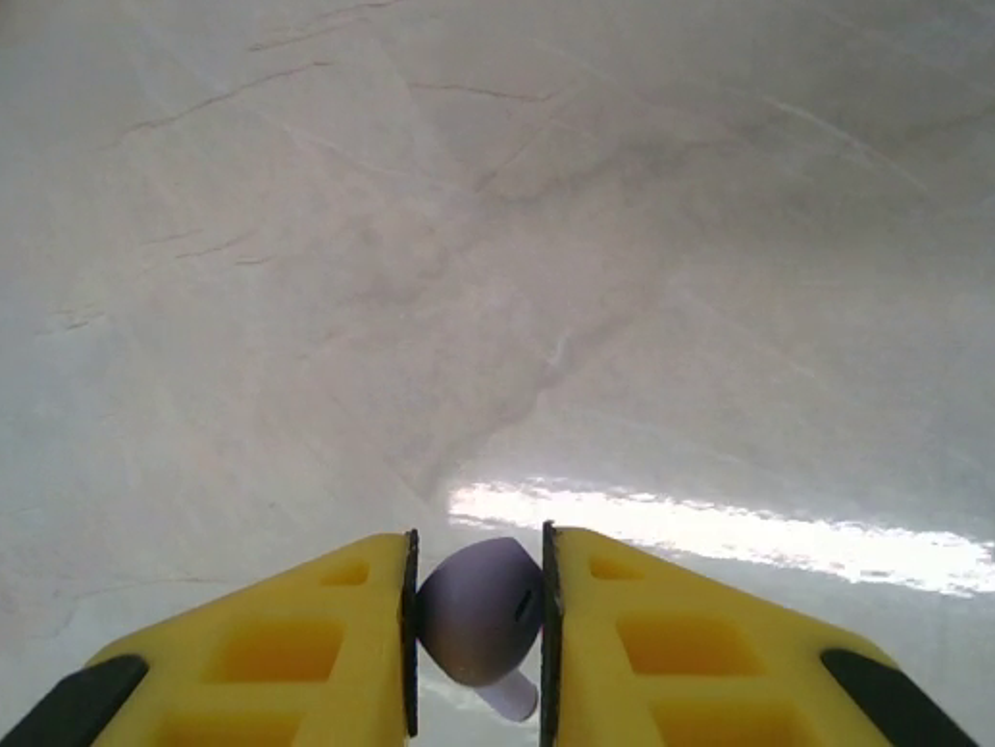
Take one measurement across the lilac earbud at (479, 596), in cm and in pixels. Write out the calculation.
True size ≈ 1.7 cm
Opposite edges: (479, 543), (479, 694)
Apparent size = 694 − 543 = 151 px
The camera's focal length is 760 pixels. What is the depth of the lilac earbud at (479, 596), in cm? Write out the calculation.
Distance = focal length × true size / apparent size = 760 × 1.7 / 151 = 8.6 cm
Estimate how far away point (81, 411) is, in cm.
22.0
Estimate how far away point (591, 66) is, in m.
0.126
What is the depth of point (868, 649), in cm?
6.2
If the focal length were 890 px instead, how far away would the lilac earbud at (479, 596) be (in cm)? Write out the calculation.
Distance = focal length × true size / apparent size = 890 × 1.7 / 151 = 10.0 cm
